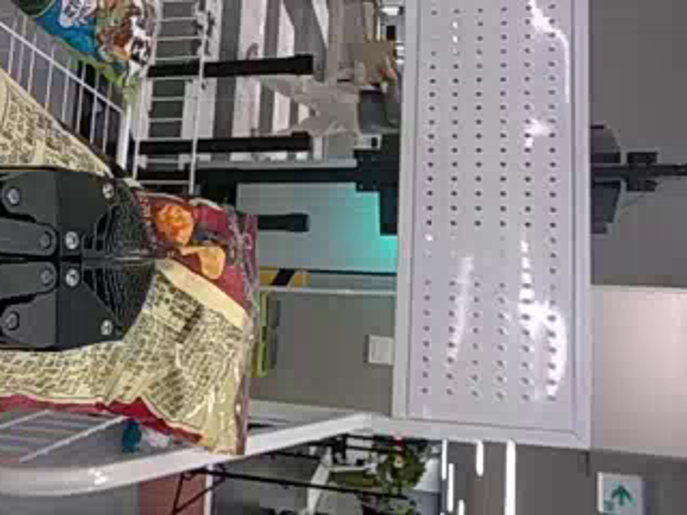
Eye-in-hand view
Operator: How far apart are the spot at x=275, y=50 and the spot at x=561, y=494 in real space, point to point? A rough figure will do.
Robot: 4.1m
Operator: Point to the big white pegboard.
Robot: x=492, y=215
